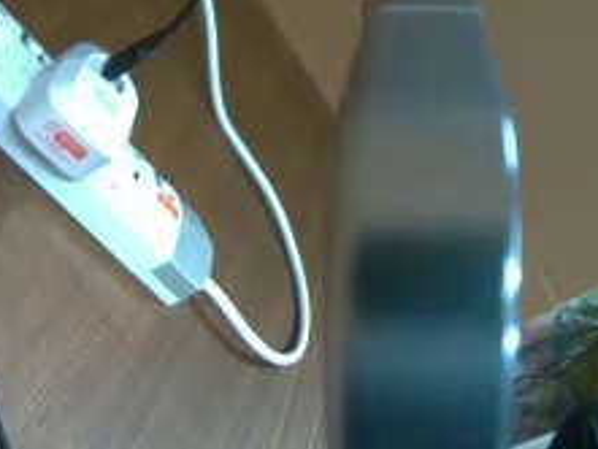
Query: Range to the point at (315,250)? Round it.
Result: about 73 centimeters
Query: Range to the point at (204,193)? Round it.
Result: about 62 centimeters
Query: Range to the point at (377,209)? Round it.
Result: about 6 centimeters
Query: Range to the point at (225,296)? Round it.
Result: about 59 centimeters
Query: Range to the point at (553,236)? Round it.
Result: about 94 centimeters
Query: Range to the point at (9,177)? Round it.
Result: about 46 centimeters
